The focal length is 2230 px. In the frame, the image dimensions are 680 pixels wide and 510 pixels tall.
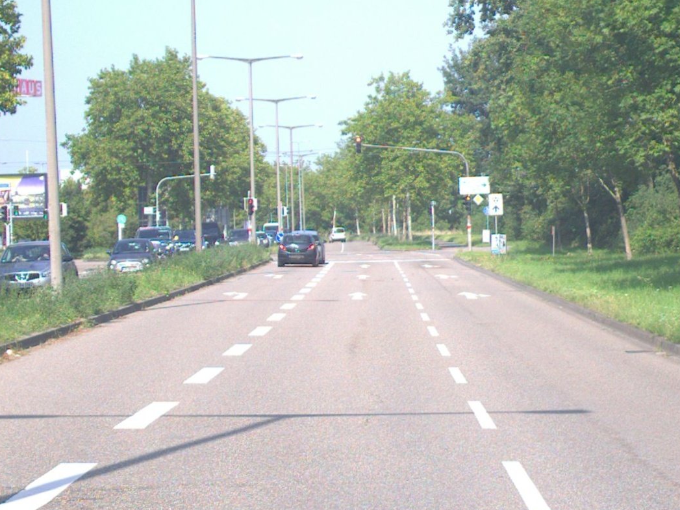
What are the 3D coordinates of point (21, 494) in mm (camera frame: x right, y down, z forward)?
(-1953, 1453, 13727)

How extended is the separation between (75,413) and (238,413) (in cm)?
146

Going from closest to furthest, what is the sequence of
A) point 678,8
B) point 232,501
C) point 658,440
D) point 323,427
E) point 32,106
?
point 232,501 → point 658,440 → point 323,427 → point 678,8 → point 32,106

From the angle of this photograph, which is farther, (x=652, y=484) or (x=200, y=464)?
(x=200, y=464)

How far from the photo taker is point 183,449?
53.8ft

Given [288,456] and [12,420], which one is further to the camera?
[12,420]

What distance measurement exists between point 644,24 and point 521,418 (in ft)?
80.8

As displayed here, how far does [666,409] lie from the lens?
20650 mm

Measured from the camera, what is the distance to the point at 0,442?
17.1m

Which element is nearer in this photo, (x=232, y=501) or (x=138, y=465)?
(x=232, y=501)

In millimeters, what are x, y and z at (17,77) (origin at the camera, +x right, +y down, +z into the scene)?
(-9933, -5427, 69151)

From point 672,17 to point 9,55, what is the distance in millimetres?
31124

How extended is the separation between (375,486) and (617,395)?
856 cm

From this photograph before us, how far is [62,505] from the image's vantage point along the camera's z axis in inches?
516

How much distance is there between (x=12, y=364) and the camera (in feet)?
91.2

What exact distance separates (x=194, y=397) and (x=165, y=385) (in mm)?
2142

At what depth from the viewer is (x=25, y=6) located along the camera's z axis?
7028cm

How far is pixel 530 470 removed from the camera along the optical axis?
14978 millimetres

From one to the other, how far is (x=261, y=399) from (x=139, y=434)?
4227 millimetres

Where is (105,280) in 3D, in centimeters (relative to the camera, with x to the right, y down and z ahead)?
(-426, 46, 4068)

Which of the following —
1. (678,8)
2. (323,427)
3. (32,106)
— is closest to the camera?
(323,427)

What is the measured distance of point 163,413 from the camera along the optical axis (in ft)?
65.3

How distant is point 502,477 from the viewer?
1452cm
